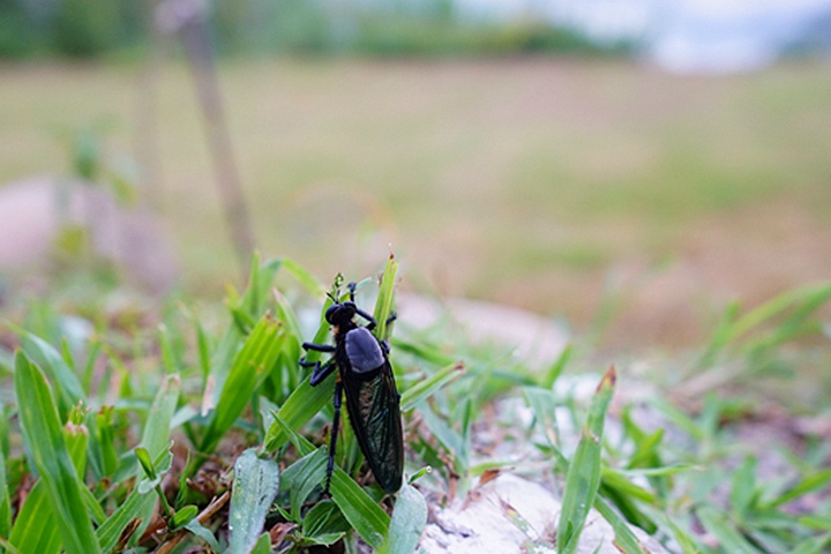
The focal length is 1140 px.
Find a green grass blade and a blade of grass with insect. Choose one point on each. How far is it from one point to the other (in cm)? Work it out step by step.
Green grass blade: pixel (245, 379), depth ≈ 23.6 cm
Blade of grass with insect: pixel (323, 390), depth ≈ 21.8 cm
Gap across the image ≈ 1.8 cm
Depth gap = 23.6 - 21.8 = 1.8 cm
Straight-line distance = √(gap across the image² + depth gap²) = √(1.8² + 1.8²) = 2.5 cm
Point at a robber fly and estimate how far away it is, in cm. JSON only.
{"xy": [362, 389], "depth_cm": 20.9}
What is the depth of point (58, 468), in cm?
19.6
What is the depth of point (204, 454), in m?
0.24
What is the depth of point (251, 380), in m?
0.23
